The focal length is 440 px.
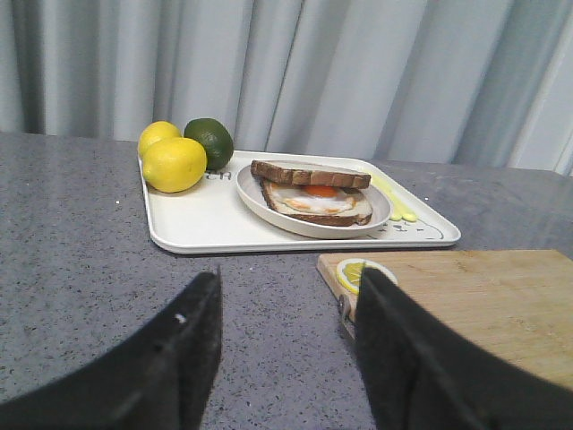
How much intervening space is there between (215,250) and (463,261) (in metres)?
0.268

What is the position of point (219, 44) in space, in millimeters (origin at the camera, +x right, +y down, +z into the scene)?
(-99, -221, 647)

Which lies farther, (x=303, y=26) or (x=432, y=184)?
(x=432, y=184)

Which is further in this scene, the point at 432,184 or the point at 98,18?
the point at 432,184

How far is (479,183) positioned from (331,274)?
1.640 feet

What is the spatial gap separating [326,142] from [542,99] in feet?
1.503

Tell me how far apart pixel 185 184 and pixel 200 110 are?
216 millimetres

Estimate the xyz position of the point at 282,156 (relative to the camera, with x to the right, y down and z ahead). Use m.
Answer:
(-0.008, -0.062, 0.701)

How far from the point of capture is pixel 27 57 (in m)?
0.603

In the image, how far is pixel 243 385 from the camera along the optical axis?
0.967 ft

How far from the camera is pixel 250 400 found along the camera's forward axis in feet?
0.935

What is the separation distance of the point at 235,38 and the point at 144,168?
0.262 meters

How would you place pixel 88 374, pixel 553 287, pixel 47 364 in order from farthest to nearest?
pixel 553 287, pixel 47 364, pixel 88 374

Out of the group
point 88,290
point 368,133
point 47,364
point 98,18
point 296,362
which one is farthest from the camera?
point 368,133

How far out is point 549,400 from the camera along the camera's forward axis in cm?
6.3

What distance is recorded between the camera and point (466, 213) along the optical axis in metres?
0.649

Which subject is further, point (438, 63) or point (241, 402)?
point (438, 63)

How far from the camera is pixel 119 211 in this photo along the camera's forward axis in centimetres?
46.8

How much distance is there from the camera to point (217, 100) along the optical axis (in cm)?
68.4

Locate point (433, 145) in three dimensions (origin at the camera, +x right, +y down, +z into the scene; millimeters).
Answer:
(298, -101, 896)

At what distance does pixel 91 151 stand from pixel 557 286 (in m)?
0.586

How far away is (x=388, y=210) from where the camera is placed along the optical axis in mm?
537

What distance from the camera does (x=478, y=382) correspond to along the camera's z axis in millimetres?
68
